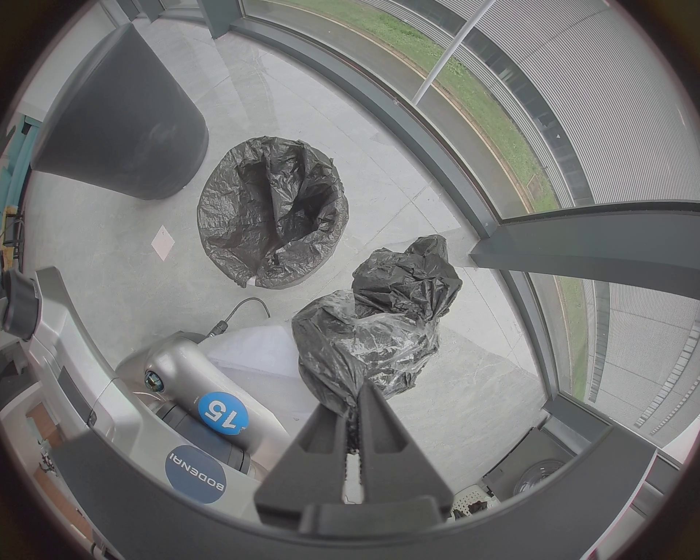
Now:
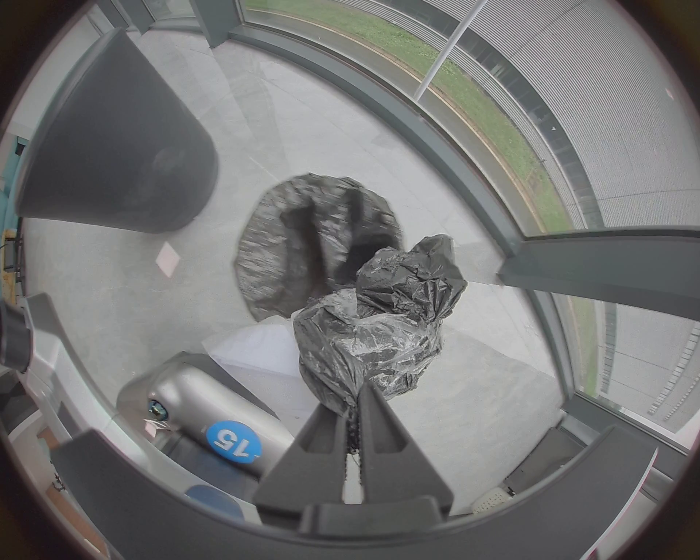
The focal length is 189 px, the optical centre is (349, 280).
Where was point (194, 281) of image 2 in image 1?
[177, 244]
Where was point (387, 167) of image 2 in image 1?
[361, 147]
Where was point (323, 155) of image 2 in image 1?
[302, 135]
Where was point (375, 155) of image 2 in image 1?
[350, 137]
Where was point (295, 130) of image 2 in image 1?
[279, 112]
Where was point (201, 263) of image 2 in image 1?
[184, 228]
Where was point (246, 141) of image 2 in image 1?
[234, 121]
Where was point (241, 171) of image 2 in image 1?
[228, 148]
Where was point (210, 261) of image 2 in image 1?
[193, 226]
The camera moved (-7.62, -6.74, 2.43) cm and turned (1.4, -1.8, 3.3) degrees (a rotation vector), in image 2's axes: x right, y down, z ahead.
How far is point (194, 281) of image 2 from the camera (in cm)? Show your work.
Same point in image 1: (177, 244)
Lens distortion: too large to triangulate
Estimated depth ≈ 41.7 cm
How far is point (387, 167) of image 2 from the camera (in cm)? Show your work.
Same point in image 1: (361, 147)
Lens distortion: too large to triangulate
Estimated depth ≈ 47.2 cm
